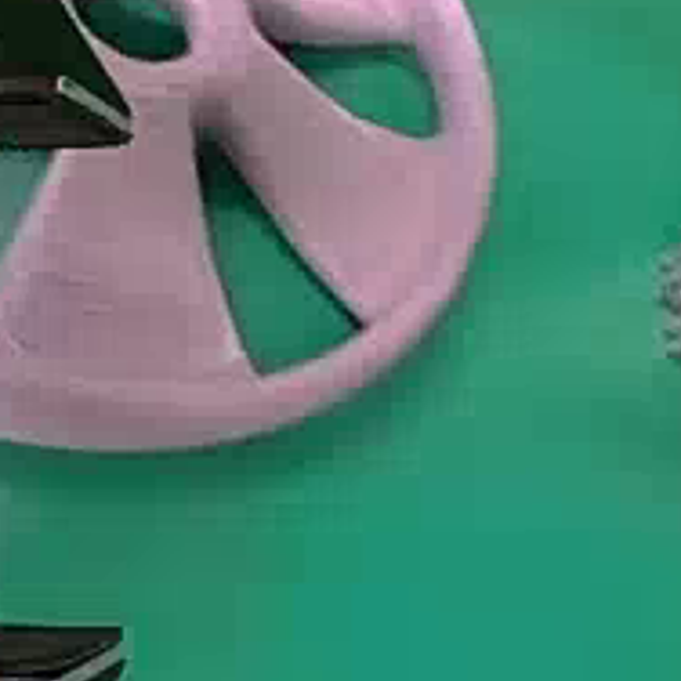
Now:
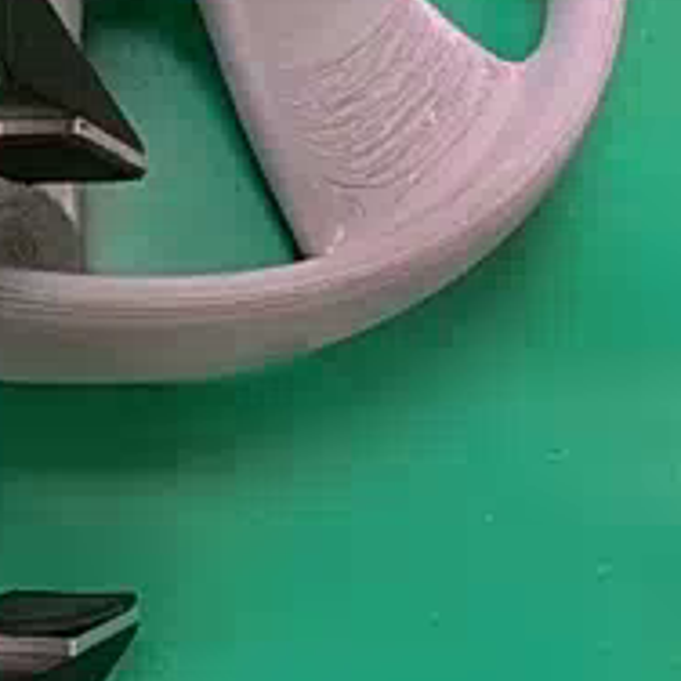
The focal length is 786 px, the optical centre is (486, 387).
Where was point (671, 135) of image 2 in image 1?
[533, 134]
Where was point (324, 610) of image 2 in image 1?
[420, 509]
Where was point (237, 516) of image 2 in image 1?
[358, 471]
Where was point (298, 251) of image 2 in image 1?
[339, 304]
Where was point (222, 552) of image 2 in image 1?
[358, 493]
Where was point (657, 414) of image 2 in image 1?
[573, 333]
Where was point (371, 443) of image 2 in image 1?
[414, 406]
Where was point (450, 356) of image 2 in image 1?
[441, 338]
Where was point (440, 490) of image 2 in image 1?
[460, 422]
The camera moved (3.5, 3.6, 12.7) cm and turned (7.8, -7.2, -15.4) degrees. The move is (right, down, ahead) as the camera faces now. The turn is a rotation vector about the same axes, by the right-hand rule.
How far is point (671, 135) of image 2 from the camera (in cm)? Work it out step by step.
Same point in image 1: (533, 134)
Lens distortion: small
Without the rotation = (533, 134) rotated by (-7.8, 7.2, 15.4) degrees = (680, 277)
Disparity in y = 277 - 135 = 142 px
Pixels from centre = 277 - 387 = -110 px
Depth = (focal length * move down - pixels from centre * move ahead) / disparity = (786 * 3.6 - (-110) * 12.7) / 142 = (2829.6 - (-1397)) / 142 = 4226.6 / 142 = 29.8 cm
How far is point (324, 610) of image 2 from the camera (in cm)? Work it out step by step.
Same point in image 1: (420, 509)
Lens distortion: small
Without the rotation = (420, 509) rotated by (-7.8, 7.2, 15.4) degrees = (472, 610)
Disparity in x = 472 - 324 = 148 px
Pixels from centre = 472 - 486 = -14 px
Depth = (focal length * move right - pixels from centre * move ahead) / disparity = (786 * 3.5 - (-14) * 12.7) / 148 = (2751 - (-177.8)) / 148 = 2928.8 / 148 = 19.8 cm
